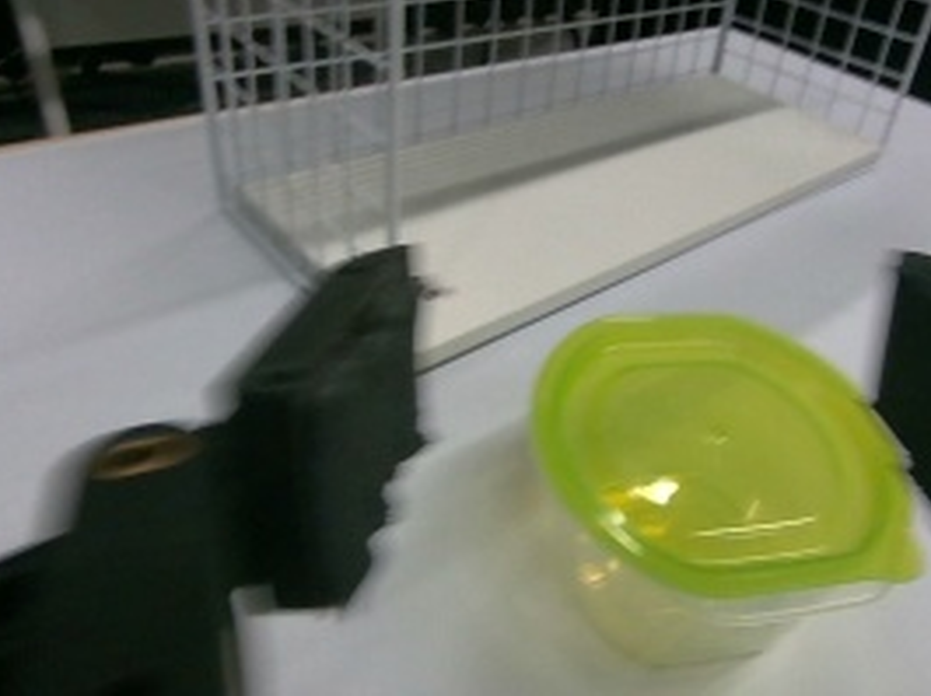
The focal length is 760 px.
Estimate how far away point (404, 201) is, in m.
0.381
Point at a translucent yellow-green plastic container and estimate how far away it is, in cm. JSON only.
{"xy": [722, 463], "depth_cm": 20.2}
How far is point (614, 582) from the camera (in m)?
0.226
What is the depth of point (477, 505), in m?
0.254
